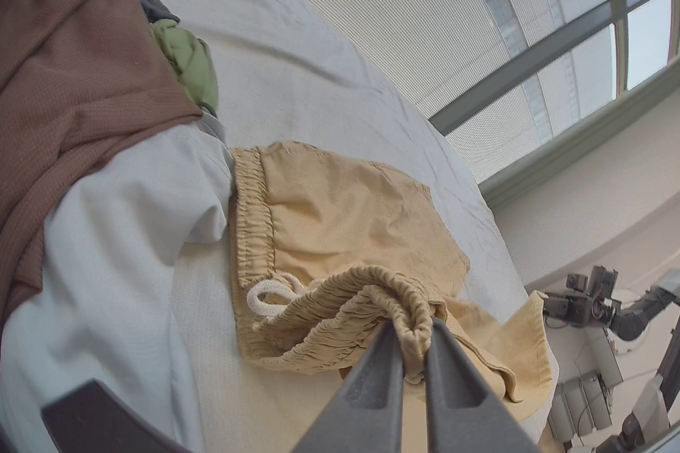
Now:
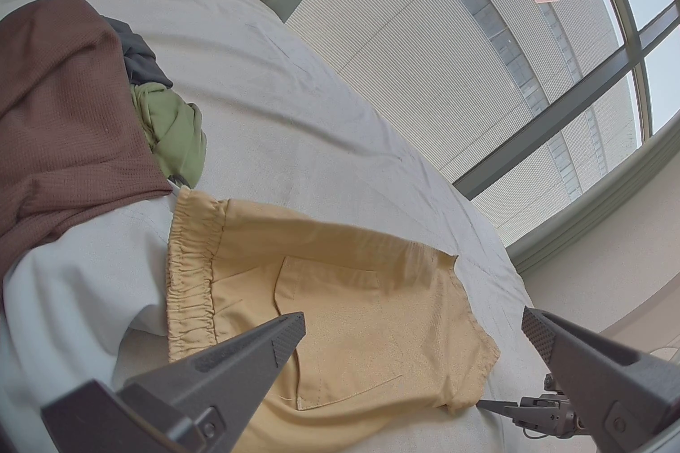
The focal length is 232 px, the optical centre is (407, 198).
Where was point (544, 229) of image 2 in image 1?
[514, 168]
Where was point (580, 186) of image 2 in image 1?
[551, 131]
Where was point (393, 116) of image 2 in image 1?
[369, 51]
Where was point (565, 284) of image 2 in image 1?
[531, 220]
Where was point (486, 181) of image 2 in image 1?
[459, 118]
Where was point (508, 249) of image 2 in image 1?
[479, 185]
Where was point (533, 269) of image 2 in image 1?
[502, 206]
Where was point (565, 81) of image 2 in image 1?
[546, 25]
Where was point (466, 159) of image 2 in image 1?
[442, 96]
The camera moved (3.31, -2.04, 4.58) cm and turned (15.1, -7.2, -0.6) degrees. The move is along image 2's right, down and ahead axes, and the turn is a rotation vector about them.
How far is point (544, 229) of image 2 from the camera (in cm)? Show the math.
Match in image 1: (514, 168)
Lens distortion: too large to triangulate
Depth by eye ≈ 166.7 cm
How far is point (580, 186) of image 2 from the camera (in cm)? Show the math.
Match in image 1: (551, 131)
Lens distortion: too large to triangulate
Depth by eye ≈ 159.4 cm
